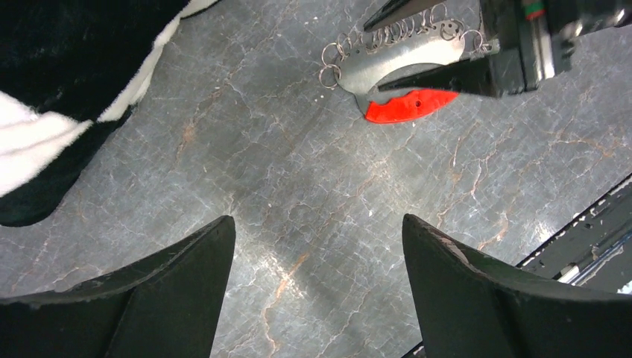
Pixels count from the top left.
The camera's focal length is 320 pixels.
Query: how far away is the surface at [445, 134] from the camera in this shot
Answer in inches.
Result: Around 13.9 in.
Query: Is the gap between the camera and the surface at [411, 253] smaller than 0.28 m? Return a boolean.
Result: true
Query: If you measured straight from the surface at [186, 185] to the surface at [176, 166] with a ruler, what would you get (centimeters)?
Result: roughly 2.0 cm
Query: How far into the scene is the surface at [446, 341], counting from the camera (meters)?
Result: Maybe 0.098 m.
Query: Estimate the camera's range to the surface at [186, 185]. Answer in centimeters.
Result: Maybe 30.8 cm.
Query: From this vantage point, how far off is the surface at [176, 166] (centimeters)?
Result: Roughly 30.6 cm from the viewpoint.
